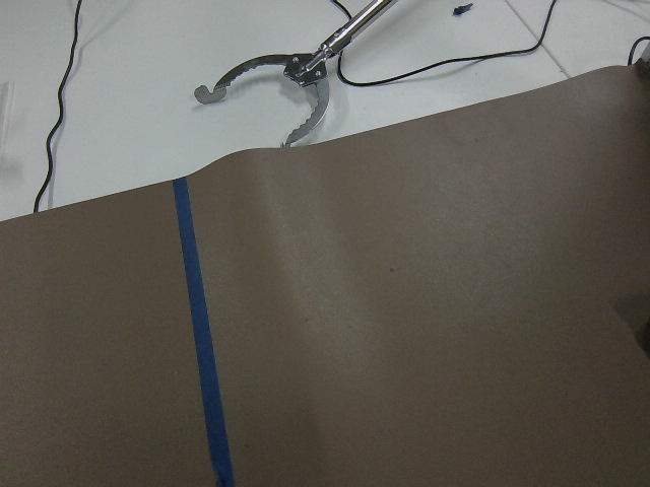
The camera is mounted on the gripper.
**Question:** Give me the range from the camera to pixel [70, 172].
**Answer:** Around 49.1 centimeters

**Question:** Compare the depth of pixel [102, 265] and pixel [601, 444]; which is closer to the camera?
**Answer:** Pixel [601, 444]

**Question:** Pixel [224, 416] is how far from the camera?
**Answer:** Around 25.5 centimeters

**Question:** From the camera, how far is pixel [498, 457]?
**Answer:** Around 23.6 centimeters

